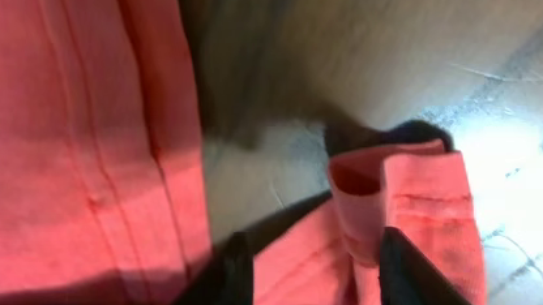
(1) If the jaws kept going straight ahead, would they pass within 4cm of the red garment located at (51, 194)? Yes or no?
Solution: no
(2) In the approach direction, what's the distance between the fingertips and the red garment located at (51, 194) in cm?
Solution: Close to 1.7cm.
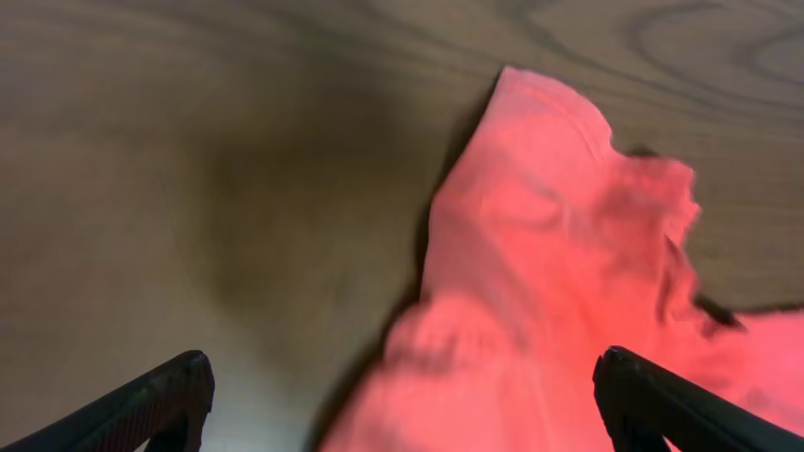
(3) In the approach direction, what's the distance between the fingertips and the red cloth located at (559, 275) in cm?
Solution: Close to 13.1cm.
